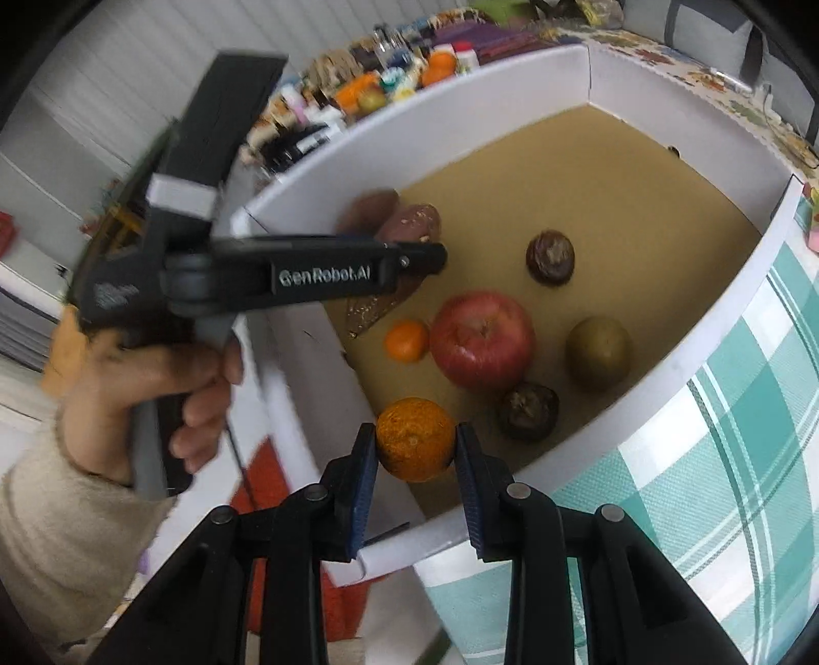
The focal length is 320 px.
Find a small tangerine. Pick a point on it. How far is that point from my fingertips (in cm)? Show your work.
Where the fingertips would meet: at (416, 438), depth ≈ 12.9 cm
Small tangerine: at (406, 340), depth ≈ 22.4 cm
Forward = object depth − fingertip depth = 22.4 − 12.9 = 9.5 cm
Right of the fingertips ≈ -0.7 cm
Down from the fingertips ≈ -4.4 cm
Total distance = √(forward² + right² + down²) = √(9.5² + (-0.7)² + (-4.4)²) = 10.5 cm
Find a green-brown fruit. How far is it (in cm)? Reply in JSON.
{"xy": [598, 353], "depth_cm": 16.7}
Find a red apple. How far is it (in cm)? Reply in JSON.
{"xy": [481, 339], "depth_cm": 17.8}
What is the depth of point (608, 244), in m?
0.22
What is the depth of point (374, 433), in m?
0.11
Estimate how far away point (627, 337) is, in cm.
16.4
